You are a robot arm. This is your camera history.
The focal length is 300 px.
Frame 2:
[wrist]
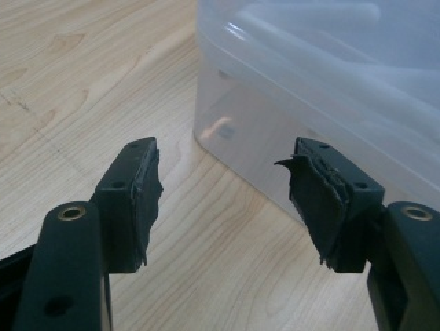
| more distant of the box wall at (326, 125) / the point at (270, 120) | point at (270, 120) |
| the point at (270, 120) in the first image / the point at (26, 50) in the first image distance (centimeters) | 24.6 |
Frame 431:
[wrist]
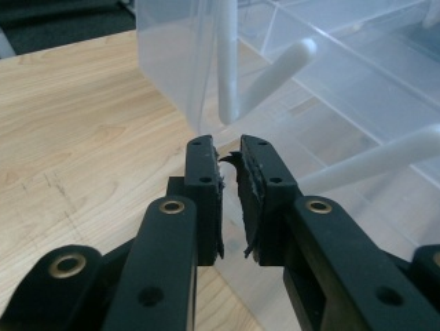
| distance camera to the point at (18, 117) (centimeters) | 31.8 |
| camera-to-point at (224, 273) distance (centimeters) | 26.0 |
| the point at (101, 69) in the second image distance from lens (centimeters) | 39.6 |
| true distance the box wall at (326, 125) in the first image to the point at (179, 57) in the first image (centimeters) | 19.6 |
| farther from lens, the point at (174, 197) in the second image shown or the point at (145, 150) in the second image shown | point at (145, 150) in the second image shown |
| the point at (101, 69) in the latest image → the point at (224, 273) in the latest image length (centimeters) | 31.0 |
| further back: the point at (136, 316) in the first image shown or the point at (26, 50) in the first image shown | point at (26, 50) in the first image shown |
